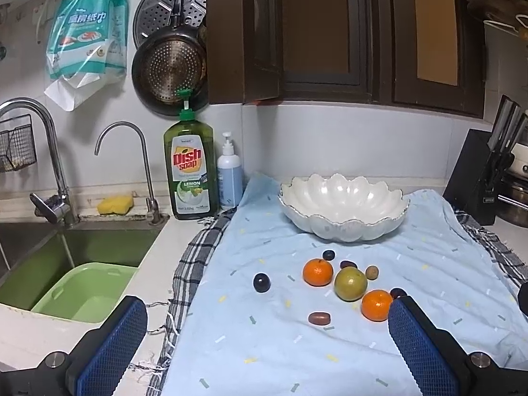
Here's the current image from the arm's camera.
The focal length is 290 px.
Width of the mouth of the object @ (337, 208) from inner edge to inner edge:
0.266 m
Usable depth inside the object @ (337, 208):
0.060 m
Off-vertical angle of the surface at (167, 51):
0°
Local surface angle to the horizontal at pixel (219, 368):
0°
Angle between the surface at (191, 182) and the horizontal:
89°
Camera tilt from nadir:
69°
